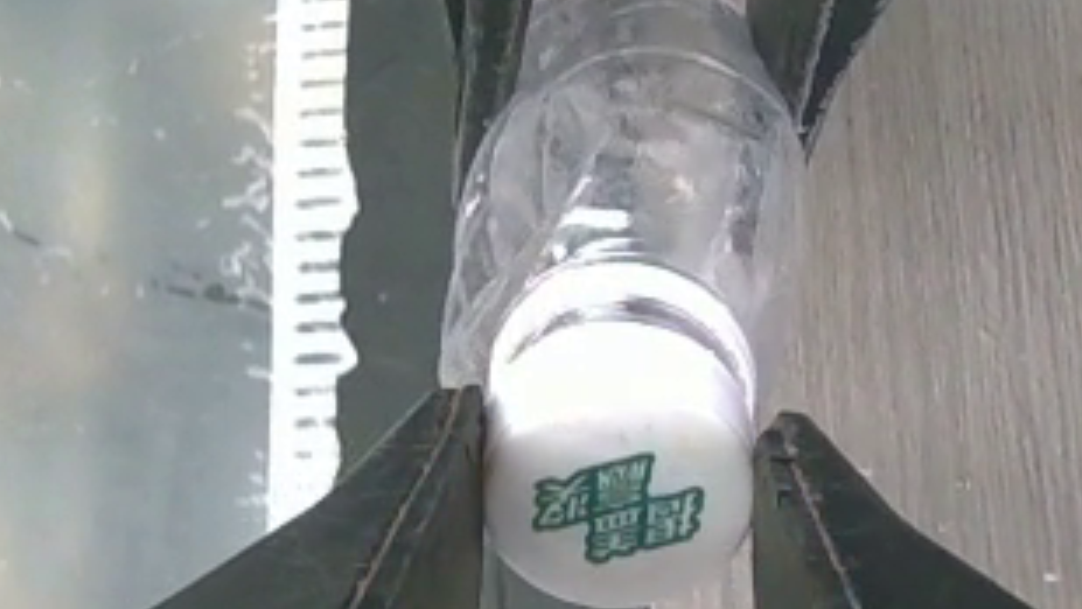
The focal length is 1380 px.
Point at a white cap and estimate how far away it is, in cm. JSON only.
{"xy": [618, 467], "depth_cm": 14.2}
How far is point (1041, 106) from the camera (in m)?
0.459
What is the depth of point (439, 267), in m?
0.471
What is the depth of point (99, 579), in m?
0.465
